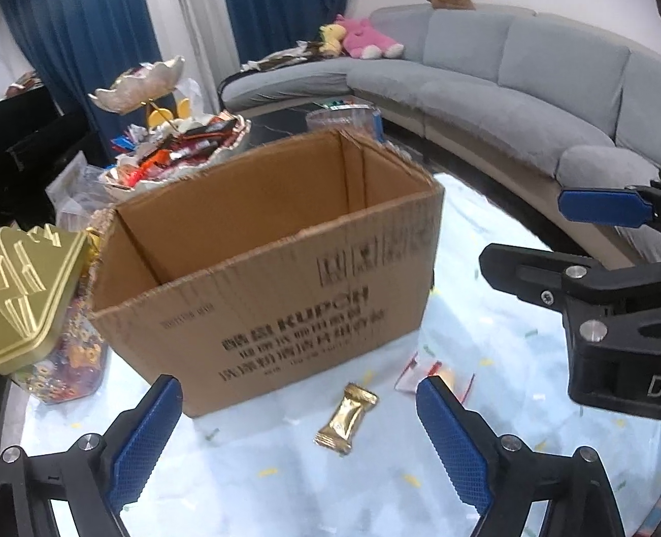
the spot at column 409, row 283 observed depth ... 23 centimeters
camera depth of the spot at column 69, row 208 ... 37 centimeters
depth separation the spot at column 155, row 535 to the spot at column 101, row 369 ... 12 centimeters
